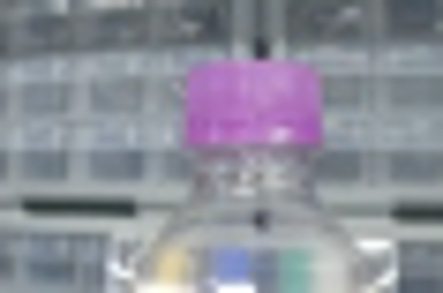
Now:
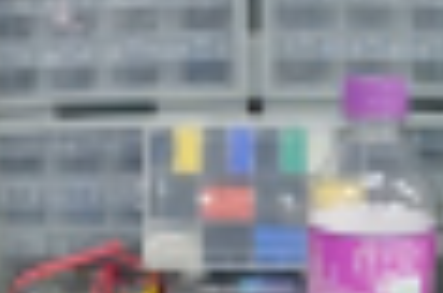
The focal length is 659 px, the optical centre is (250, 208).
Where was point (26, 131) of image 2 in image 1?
out of view
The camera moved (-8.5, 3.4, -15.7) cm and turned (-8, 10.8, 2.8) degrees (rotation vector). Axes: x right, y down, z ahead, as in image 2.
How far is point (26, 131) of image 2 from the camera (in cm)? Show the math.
In image 1: out of view, so can't triangulate
Estimated depth ≈ 61.6 cm
